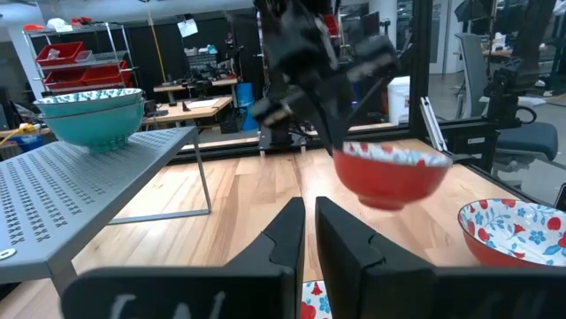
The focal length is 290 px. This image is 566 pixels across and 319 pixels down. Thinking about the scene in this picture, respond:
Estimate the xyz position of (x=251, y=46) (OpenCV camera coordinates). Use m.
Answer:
(-0.537, -1.853, 4.575)

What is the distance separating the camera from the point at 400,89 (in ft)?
12.292

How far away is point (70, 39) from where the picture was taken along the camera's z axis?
461.7cm

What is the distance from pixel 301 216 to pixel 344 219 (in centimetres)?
1.3

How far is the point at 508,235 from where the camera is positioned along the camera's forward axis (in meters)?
0.340

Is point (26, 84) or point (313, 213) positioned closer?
point (313, 213)

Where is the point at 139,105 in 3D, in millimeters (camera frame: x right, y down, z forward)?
(-194, -76, 378)

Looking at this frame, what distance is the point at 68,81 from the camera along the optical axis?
4601mm

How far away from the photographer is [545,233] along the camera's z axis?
12.70 inches

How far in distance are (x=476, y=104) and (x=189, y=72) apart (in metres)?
4.241

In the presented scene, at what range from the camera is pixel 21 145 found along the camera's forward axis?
85.99 inches

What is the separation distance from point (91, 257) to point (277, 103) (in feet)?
1.161

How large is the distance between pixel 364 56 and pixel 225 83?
4465 mm

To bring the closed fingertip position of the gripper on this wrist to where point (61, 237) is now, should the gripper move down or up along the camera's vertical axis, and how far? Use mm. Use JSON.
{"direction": "down", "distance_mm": 28}

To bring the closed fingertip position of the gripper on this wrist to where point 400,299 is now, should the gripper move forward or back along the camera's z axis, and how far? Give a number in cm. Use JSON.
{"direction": "back", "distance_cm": 6.4}

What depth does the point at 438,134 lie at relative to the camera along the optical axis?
0.673m

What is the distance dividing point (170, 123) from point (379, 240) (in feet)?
7.075

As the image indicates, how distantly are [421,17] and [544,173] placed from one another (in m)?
1.948

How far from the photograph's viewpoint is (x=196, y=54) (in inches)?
184.14

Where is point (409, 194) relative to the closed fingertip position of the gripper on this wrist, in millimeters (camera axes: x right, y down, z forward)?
(98, 9, 140)

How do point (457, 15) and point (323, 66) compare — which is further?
point (457, 15)

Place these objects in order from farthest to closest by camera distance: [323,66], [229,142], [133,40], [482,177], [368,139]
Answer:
1. [133,40]
2. [229,142]
3. [368,139]
4. [482,177]
5. [323,66]

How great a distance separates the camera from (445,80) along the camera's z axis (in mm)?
4286

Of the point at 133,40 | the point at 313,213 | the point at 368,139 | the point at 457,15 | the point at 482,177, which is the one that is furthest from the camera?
the point at 133,40

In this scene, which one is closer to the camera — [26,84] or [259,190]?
[259,190]

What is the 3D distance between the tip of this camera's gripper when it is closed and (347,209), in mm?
373

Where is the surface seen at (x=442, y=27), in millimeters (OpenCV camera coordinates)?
(2302, -1975, 4144)
